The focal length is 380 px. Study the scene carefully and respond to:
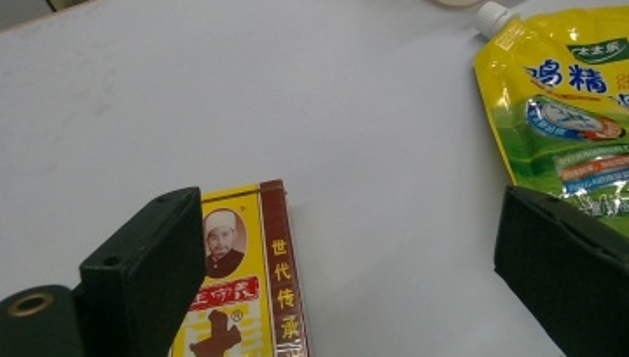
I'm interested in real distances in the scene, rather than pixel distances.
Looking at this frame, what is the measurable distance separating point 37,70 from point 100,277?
1.053ft

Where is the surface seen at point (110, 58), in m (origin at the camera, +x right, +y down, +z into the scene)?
(-0.163, -0.096, 0.302)

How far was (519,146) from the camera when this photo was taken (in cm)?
17.5

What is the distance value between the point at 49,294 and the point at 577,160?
184 mm

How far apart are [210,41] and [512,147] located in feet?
0.774

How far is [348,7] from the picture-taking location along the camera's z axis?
31.2cm

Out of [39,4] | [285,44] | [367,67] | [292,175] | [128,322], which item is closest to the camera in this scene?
[128,322]

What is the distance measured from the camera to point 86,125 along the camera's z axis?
0.251 meters

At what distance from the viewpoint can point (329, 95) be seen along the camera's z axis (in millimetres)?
244

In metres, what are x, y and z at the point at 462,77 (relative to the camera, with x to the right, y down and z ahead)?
(0.093, -0.063, 0.241)

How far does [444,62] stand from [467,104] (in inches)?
1.71

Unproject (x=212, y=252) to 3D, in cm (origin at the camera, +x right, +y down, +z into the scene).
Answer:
(-4.1, 3.0, 15.2)

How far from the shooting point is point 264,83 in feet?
0.852

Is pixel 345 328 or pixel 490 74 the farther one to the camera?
pixel 490 74

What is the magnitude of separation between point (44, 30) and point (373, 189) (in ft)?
1.133

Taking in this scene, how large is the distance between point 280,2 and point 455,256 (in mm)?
265

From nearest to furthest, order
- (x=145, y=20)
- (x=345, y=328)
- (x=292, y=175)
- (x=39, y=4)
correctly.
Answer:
(x=345, y=328), (x=292, y=175), (x=145, y=20), (x=39, y=4)

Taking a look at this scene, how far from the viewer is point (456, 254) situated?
0.166 m

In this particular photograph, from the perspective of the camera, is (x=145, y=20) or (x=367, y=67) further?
(x=145, y=20)

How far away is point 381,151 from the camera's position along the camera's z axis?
209 millimetres

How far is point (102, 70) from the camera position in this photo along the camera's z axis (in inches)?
11.46

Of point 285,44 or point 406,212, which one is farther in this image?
point 285,44

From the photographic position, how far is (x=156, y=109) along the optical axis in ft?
0.833
